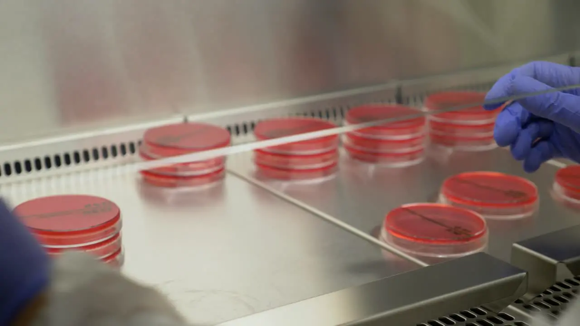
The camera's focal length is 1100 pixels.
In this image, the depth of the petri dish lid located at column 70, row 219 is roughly 93.6 centimeters.
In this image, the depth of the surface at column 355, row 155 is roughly 121.5 centimeters.
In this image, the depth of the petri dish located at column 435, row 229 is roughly 98.4 centimeters.
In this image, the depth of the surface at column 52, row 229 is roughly 90.9 centimeters.
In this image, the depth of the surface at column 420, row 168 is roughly 118.7 centimeters.
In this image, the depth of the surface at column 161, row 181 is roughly 111.3 centimeters.
